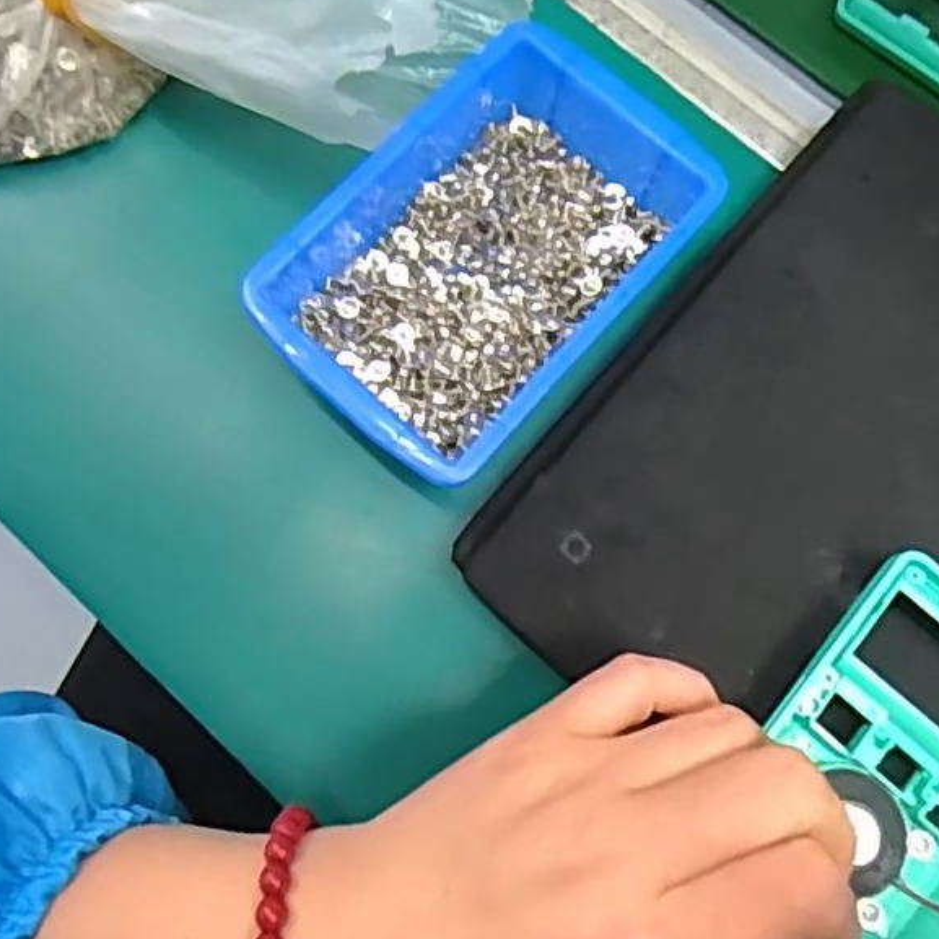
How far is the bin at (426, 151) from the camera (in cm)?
32.7
